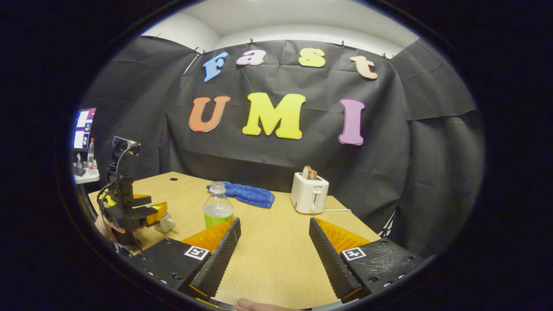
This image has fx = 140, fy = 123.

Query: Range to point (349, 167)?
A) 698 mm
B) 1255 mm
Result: A
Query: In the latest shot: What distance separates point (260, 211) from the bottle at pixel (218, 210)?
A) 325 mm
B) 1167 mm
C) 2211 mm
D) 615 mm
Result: A
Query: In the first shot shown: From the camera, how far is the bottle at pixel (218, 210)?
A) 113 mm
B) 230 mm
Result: B
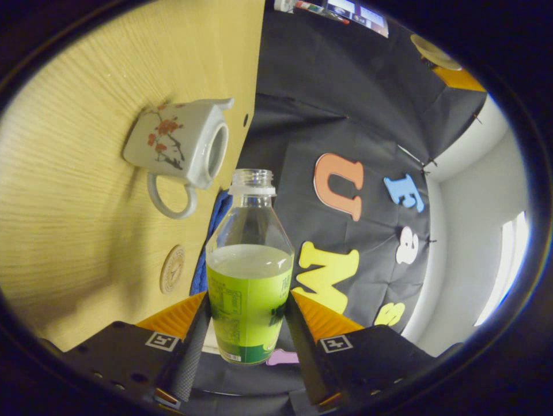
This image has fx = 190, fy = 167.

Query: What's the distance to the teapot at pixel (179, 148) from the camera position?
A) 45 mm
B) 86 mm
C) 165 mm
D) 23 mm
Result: B
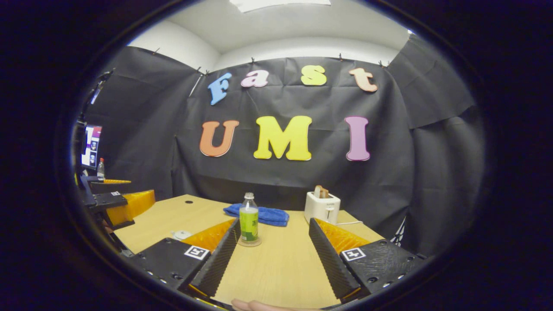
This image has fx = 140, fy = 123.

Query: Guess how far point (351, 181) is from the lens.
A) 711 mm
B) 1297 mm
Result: A
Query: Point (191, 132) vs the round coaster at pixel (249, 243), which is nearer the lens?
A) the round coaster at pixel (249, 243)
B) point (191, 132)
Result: A
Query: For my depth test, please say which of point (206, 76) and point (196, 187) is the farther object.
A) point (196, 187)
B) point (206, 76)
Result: B
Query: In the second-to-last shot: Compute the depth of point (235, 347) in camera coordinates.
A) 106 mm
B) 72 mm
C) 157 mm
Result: A
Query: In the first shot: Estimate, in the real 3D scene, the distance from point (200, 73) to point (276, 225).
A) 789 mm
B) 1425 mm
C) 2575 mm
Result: B
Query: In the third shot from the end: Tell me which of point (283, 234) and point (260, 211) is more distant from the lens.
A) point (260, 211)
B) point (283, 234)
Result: A
